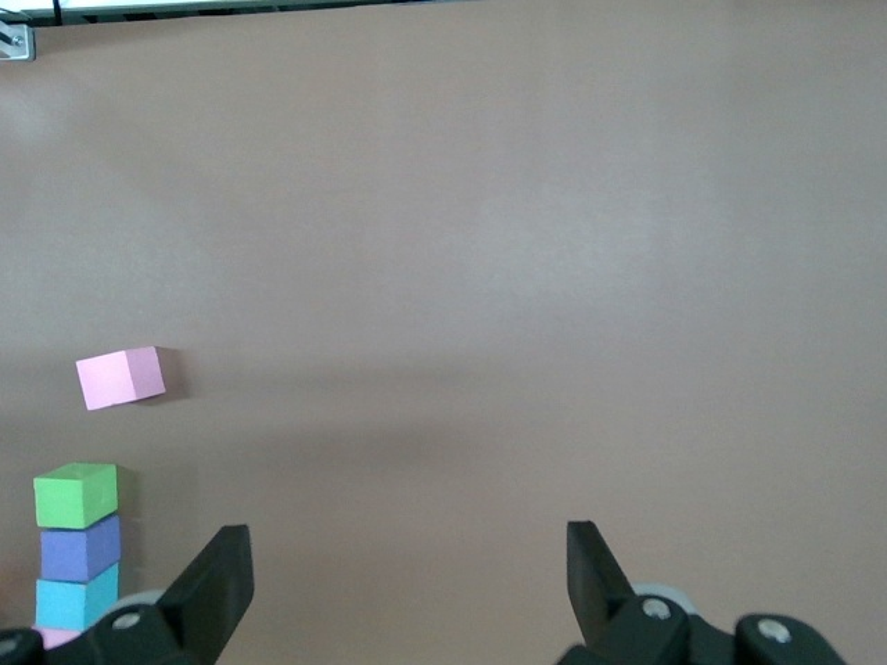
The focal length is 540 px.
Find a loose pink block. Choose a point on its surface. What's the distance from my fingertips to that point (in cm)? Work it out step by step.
Where the fingertips would meet: at (411, 529), depth ≈ 16.4 cm
Loose pink block: at (121, 377), depth ≈ 61.6 cm
Forward = object depth - fingertip depth = 61.6 - 16.4 = 45.2 cm
Right of the fingertips ≈ -36.6 cm
Down from the fingertips ≈ -1.0 cm
Total distance = √(forward² + right² + down²) = √(45.2² + (-36.6)² + (-1.0)²) = 58.2 cm
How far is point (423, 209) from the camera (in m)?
0.640
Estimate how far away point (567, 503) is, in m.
0.649
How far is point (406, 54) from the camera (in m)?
0.630
